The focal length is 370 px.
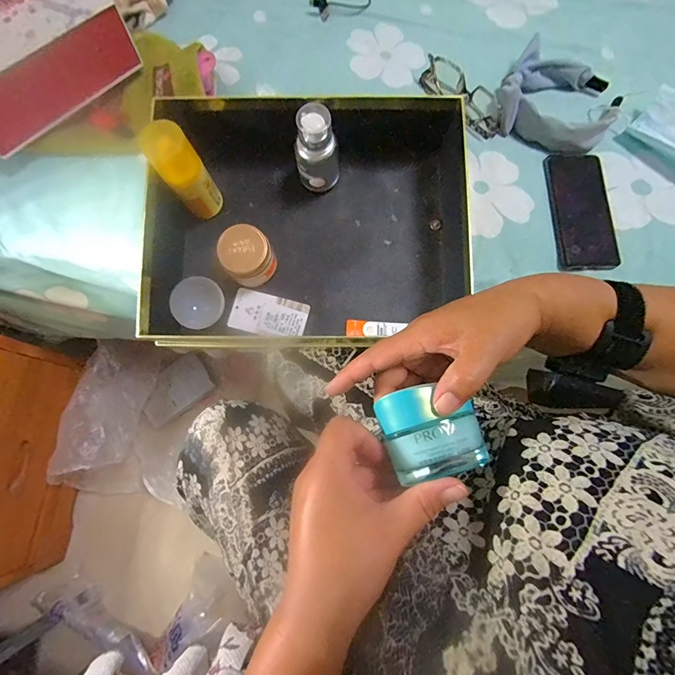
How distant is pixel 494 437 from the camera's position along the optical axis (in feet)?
0.926

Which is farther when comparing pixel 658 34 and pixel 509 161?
pixel 658 34

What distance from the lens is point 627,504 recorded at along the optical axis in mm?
199

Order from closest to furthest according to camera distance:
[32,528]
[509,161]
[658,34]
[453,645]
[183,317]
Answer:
[453,645], [183,317], [509,161], [658,34], [32,528]

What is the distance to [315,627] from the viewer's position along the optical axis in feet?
0.675

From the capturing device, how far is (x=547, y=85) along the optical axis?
50.0 cm

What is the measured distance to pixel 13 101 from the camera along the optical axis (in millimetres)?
398

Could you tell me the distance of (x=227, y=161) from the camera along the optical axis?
0.437m

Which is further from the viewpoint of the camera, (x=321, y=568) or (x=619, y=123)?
(x=619, y=123)

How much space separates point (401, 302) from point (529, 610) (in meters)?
0.328

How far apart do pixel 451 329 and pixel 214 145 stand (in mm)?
347

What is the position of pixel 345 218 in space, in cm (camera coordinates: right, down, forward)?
(1.0, -14.9, 46.7)

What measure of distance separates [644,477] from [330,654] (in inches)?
7.89

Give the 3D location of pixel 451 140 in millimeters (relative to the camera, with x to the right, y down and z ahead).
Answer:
(127, -219, 415)

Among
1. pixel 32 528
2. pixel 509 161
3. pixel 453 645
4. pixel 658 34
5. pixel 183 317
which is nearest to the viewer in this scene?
pixel 453 645

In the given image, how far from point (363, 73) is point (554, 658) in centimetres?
61.9

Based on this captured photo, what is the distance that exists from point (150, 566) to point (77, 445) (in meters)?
0.346

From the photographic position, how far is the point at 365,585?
0.702ft

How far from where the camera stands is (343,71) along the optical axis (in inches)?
20.33

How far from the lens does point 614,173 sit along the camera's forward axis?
1.577 feet

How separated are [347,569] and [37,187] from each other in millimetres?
548

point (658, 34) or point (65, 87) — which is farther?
point (658, 34)

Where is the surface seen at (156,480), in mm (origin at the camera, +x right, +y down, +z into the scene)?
(-370, 292, 764)
